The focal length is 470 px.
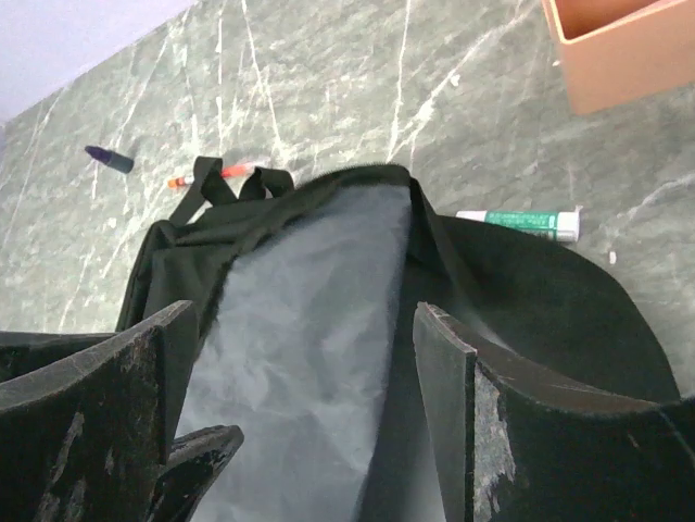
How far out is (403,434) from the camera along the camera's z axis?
317mm

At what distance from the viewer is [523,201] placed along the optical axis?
34.7 centimetres

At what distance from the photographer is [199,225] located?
1.398 feet

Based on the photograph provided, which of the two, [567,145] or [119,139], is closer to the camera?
[567,145]

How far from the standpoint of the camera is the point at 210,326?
1.117 ft

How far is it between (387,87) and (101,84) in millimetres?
471

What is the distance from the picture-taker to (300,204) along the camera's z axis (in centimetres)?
31.5

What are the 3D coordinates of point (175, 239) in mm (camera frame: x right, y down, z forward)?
(-150, -18, 401)

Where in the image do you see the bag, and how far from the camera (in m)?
(550, 315), 0.270 m

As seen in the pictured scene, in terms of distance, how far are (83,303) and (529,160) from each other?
530mm

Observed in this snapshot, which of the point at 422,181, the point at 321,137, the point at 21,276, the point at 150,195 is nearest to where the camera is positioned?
the point at 422,181

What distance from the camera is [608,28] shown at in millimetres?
260

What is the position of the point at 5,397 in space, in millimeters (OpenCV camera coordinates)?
(-58, 23, 76)

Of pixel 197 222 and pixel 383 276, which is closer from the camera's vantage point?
pixel 383 276

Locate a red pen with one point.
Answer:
[225, 172]

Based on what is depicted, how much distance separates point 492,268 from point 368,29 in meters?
0.28

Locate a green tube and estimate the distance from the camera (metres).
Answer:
(519, 224), 0.327 metres

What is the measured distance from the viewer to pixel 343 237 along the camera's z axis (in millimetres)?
307

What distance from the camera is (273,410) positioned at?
306mm

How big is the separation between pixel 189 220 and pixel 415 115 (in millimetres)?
269
